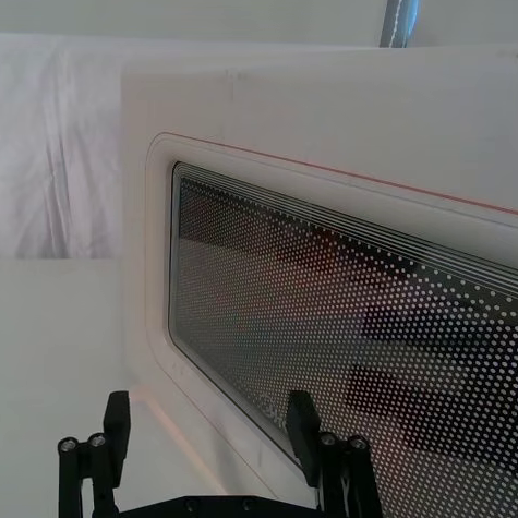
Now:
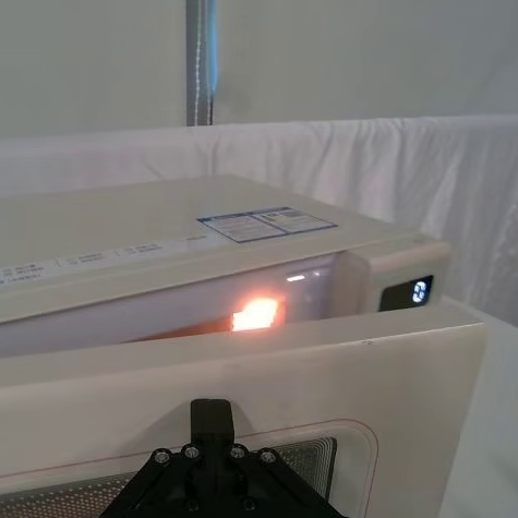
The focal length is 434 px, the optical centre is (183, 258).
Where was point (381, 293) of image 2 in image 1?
out of view
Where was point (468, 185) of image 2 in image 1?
out of view
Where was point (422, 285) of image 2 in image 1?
out of view
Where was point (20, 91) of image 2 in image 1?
[236, 23]
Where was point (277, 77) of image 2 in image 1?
[479, 25]
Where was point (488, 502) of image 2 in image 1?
out of view
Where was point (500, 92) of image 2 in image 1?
out of view
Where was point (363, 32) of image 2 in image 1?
out of view
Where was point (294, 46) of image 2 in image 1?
out of view
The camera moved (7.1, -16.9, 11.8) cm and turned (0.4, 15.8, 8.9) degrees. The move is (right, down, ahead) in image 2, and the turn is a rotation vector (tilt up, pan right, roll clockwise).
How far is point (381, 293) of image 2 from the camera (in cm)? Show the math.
In image 1: out of view, so can't triangulate
Depth ~ 28.2 cm
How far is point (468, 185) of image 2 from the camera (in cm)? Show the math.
In image 1: out of view, so can't triangulate
Depth ~ 82.6 cm
